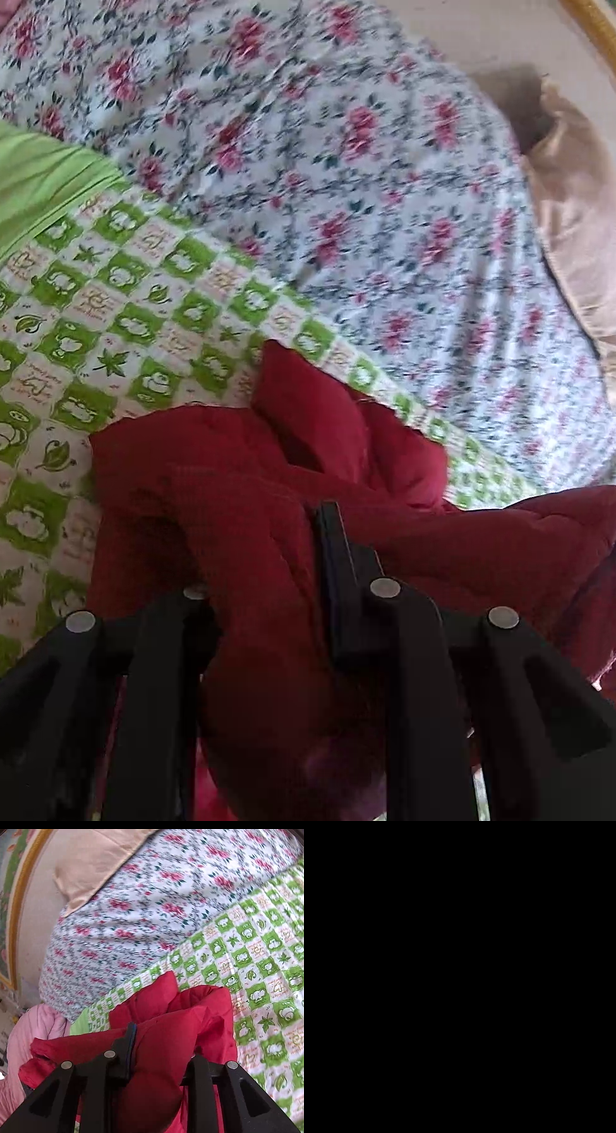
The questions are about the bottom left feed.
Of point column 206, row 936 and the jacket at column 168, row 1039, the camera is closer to the jacket at column 168, row 1039.
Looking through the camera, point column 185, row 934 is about 36 cm away.
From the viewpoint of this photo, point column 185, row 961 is 35 cm away.
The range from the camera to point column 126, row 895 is 30 cm.
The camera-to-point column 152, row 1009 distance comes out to 33 cm.
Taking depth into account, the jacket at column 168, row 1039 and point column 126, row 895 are 34 cm apart.
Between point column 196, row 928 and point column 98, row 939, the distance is 28 cm.
